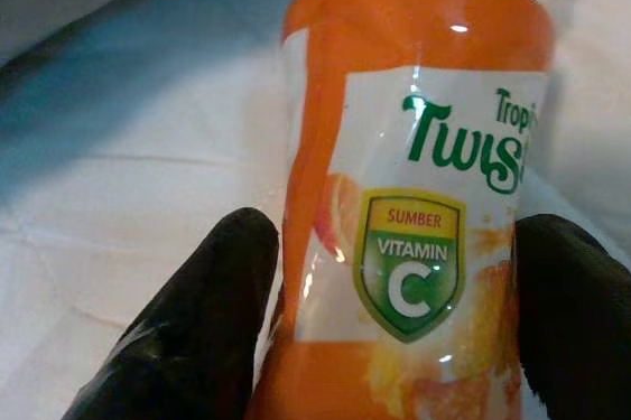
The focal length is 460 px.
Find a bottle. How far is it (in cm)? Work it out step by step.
Pixel: (419, 55)
Edge pixels: (288, 193), (515, 212)
Size in pixels = √((515 − 288)² + (212 − 193)²) = 228 px
Real size ≈ 4.0 cm
Depth = focal length × real size / size in pixels = 460 × 4.0 / 228 = 8.1 cm
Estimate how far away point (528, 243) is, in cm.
8.9
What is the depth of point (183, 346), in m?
0.06
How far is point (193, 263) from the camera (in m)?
0.08
